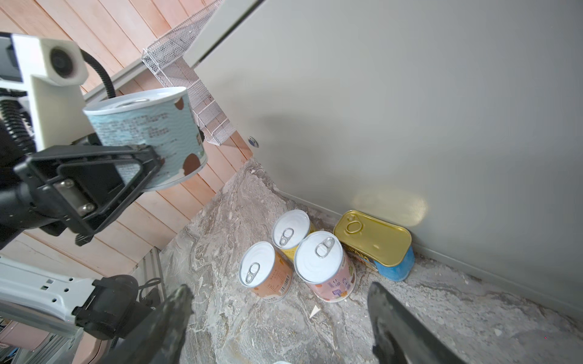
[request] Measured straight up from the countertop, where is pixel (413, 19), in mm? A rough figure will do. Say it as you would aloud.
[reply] two hundred seventy-one millimetres
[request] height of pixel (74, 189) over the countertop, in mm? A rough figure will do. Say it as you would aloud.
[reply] three hundred five millimetres
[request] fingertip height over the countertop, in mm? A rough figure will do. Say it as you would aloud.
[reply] two hundred twenty-nine millimetres
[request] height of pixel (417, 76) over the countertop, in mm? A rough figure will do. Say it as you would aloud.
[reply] two hundred thirty-nine millimetres
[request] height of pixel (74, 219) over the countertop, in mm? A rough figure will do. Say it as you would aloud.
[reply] two hundred ninety millimetres
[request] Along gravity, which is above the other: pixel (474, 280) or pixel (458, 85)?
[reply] pixel (458, 85)
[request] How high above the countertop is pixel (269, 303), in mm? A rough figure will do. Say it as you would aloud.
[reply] zero millimetres
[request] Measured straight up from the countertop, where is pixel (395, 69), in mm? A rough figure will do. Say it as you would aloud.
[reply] two hundred forty-seven millimetres
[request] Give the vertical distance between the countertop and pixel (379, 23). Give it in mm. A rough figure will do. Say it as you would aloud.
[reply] two hundred seventy-six millimetres
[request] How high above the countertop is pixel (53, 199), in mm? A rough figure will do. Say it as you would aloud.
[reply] three hundred nine millimetres
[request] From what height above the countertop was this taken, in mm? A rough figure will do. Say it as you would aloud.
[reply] three hundred twelve millimetres
